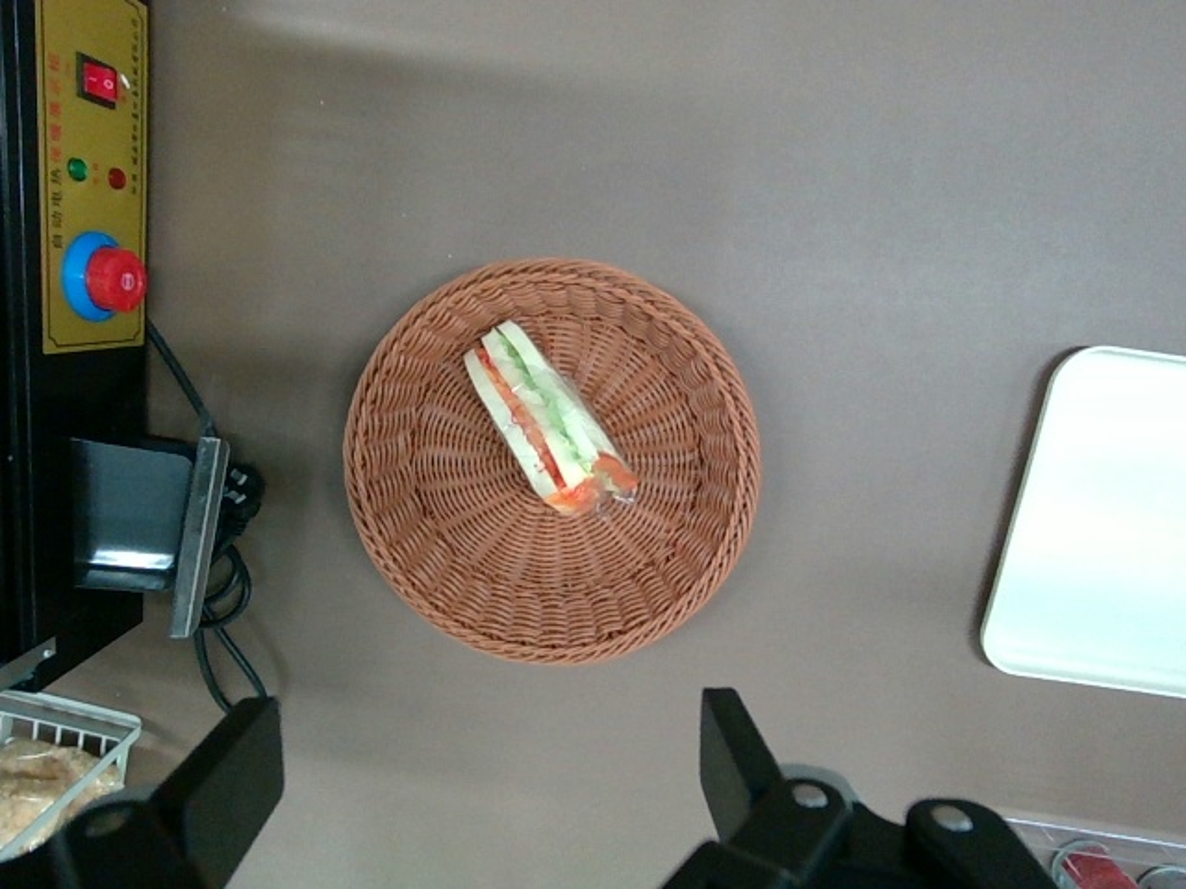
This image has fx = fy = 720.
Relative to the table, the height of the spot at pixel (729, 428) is 51 mm.
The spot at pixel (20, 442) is 129 mm above the table.
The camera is 544 mm above the table.
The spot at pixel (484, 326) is 21 mm above the table.
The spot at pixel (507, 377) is 58 mm above the table.
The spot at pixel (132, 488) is 72 mm above the table.
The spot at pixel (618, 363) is 16 mm above the table.
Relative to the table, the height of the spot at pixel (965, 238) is 0 mm.
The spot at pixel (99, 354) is 62 mm above the table.
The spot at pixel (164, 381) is 0 mm above the table.
